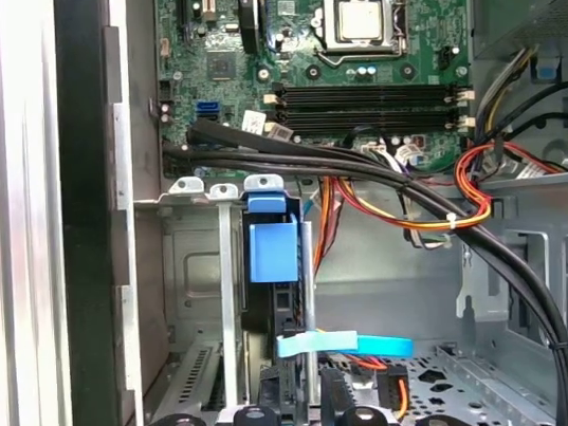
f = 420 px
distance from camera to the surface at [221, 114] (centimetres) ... 33
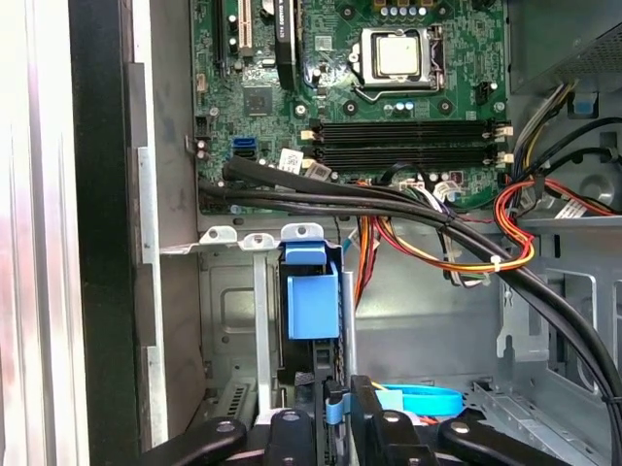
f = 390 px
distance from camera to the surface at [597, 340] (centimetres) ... 20
